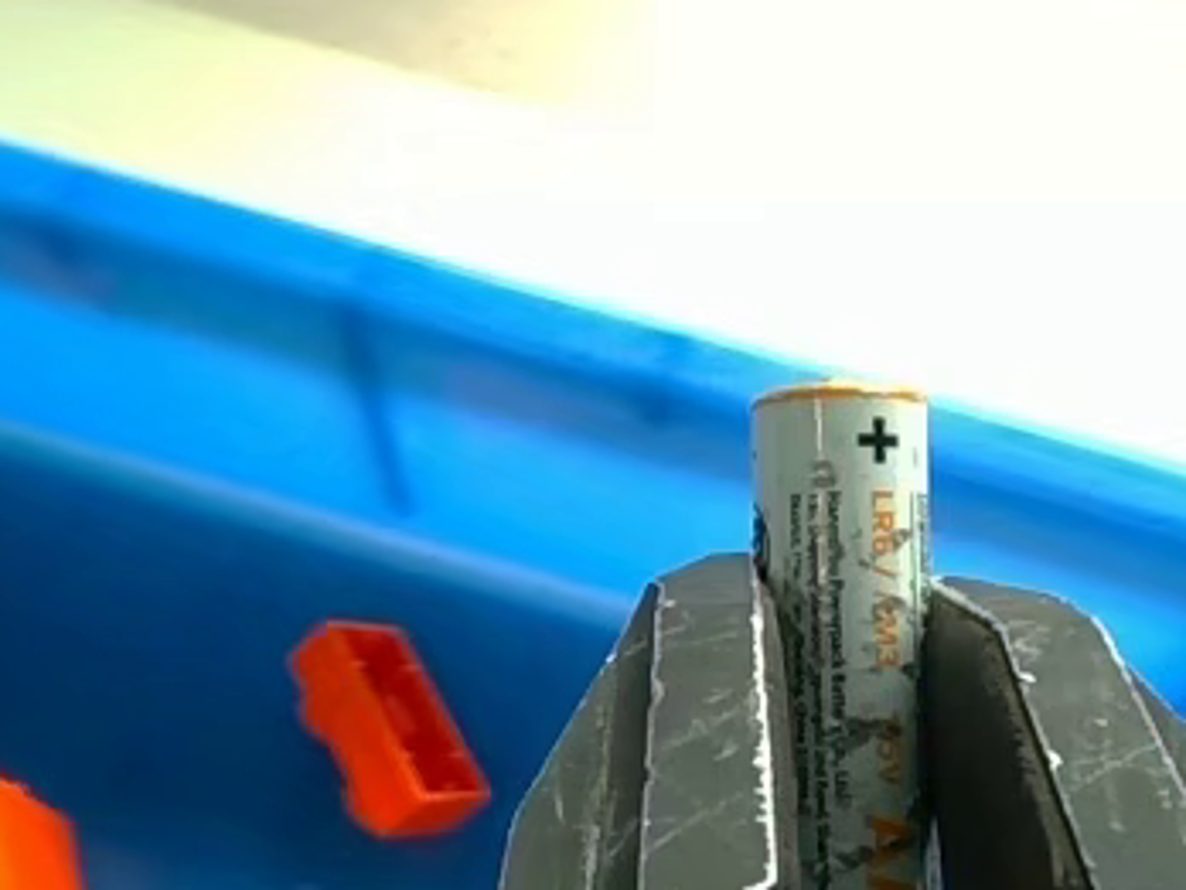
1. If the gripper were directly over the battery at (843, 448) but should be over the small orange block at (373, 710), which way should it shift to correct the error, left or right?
Left.
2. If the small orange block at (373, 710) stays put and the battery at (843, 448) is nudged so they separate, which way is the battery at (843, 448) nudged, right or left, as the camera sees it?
Right.
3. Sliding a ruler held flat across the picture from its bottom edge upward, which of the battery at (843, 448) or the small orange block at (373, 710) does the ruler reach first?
The small orange block.
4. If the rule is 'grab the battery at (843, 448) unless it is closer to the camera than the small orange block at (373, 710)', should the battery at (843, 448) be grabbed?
No.
